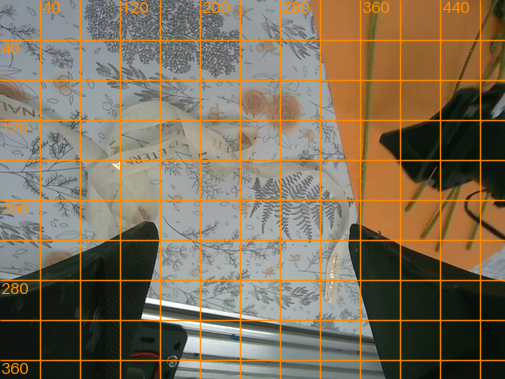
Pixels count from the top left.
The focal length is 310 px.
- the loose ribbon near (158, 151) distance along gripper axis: 14.5 cm
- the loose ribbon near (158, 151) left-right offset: Left 9.3 cm
